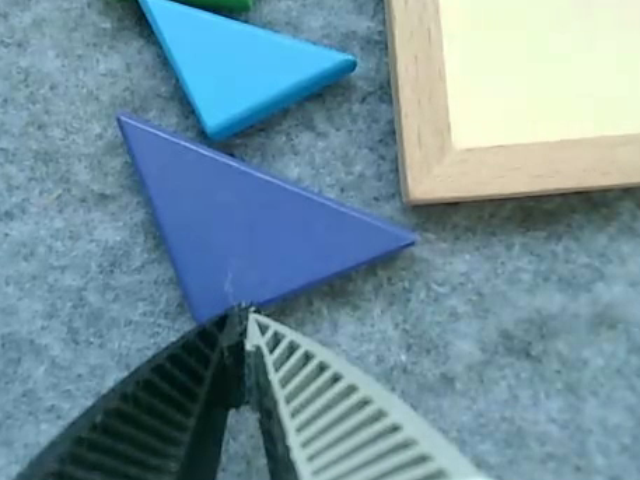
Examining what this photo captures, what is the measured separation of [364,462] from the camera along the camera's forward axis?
85 millimetres

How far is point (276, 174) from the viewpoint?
13.3 cm

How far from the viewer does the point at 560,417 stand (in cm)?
13.1

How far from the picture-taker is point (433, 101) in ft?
0.412

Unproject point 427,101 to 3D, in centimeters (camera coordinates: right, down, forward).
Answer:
(2.1, -2.7, 12.5)

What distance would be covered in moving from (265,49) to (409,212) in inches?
1.75

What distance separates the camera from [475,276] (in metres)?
0.132

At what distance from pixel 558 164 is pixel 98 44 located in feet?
0.320

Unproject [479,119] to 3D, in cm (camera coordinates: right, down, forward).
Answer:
(3.2, -2.5, 13.1)

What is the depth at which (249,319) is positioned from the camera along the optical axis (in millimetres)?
121

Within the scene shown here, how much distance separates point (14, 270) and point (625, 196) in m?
0.127

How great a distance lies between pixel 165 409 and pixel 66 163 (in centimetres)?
6.3

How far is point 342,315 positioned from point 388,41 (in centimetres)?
5.7

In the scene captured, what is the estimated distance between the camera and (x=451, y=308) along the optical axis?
5.18 inches

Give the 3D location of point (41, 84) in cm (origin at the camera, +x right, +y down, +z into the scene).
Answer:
(-6.0, -3.4, 13.3)

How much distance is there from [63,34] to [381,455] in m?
0.108

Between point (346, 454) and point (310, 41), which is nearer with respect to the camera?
point (346, 454)

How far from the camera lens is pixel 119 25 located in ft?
0.438

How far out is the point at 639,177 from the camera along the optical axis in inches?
4.92

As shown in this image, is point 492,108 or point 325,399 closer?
point 325,399

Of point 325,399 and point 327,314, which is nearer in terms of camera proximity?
point 325,399
